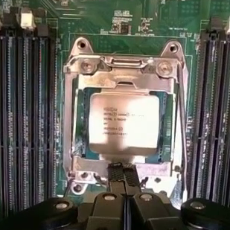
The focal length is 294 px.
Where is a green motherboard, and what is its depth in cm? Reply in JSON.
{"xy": [173, 4], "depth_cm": 17.5}
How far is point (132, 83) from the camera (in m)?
0.178
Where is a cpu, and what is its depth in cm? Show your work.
Position in the image: (123, 123)
Edge pixels: (88, 122), (158, 127)
Size in pixels = sqrt((158 - 88)^2 + (127 - 122)^2) = 70 px
Real size: about 4.3 cm
Distance = focal length * real size / size in pixels = 294 * 4.3 / 70 = 18.1 cm
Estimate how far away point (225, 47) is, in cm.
17.1
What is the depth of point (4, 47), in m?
0.181
